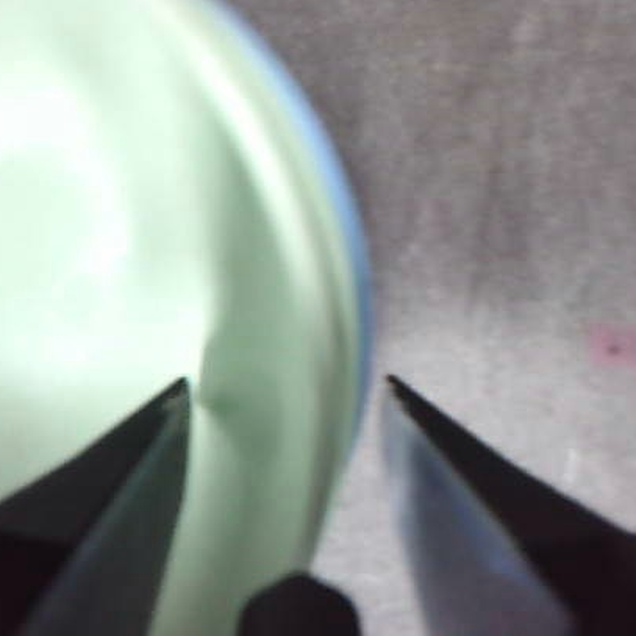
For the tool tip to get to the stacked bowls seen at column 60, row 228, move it 5.5 cm to the left, 1.7 cm up and 4.7 cm forward.
